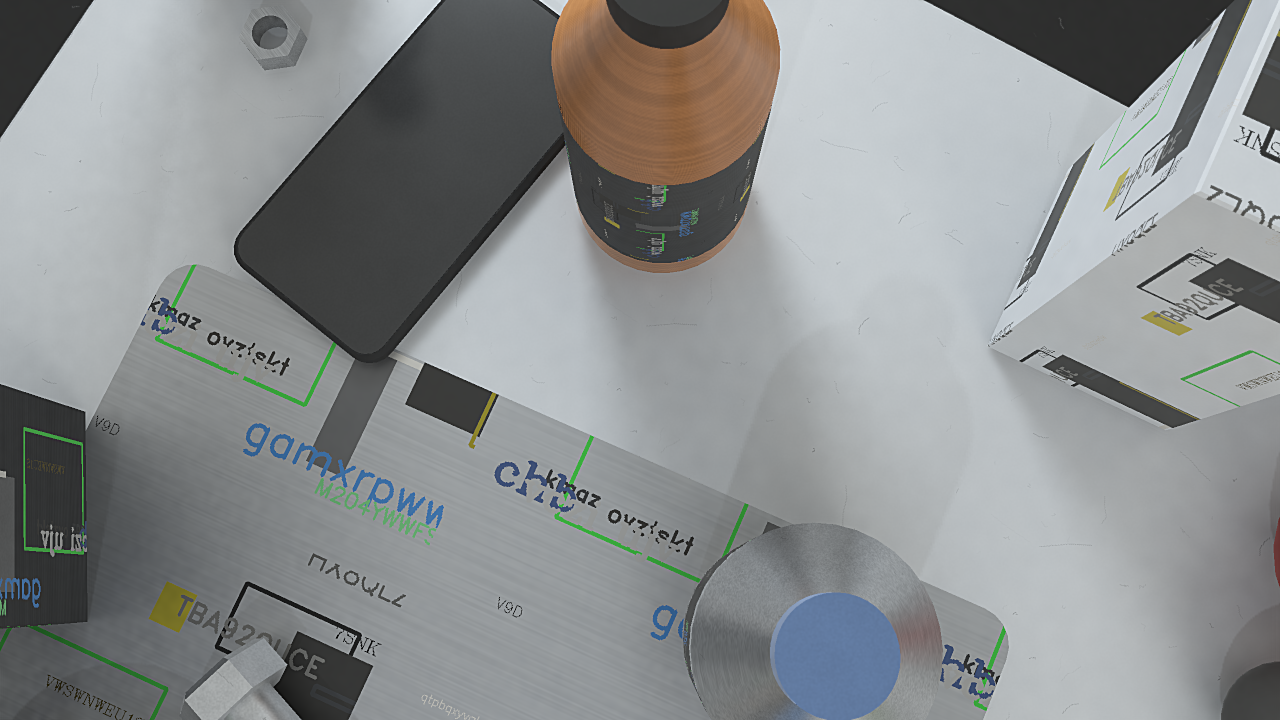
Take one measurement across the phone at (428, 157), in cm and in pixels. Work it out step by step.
Physical size ≈ 14.1 cm
Edge pixels: (298, 313), (552, 10)
Apparent size = sqrt((552 - 298)^2 + (313 - 10)^2) = 395 px
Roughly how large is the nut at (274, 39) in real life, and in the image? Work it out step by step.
Physical size ≈ 2.4 cm
Edge pixels: (252, 10), (294, 64)
Apparent size = sqrt((294 - 252)^2 + (64 - 10)^2) = 68 px
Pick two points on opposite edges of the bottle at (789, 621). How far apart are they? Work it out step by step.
Physical size ≈ 6.8 cm
Edge pixels: (684, 621), (937, 621)
Apparent size = 937 - 684 = 253 px
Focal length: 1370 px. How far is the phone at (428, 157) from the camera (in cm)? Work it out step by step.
Distance = focal length * physical size / apparent size = 1370 * 14.1 / 395 = 48.9 cm
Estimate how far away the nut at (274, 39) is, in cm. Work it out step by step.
Distance = focal length * physical size / apparent size = 1370 * 2.4 / 68 = 48.4 cm
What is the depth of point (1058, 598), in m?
0.46
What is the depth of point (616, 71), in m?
0.34
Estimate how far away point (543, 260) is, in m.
0.48
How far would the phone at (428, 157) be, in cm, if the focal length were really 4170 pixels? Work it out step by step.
Distance = focal length * physical size / apparent size = 4170 * 14.1 / 395 = 148.9 cm
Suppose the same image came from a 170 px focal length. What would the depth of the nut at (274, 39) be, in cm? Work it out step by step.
Distance = focal length * physical size / apparent size = 170 * 2.4 / 68 = 6.0 cm
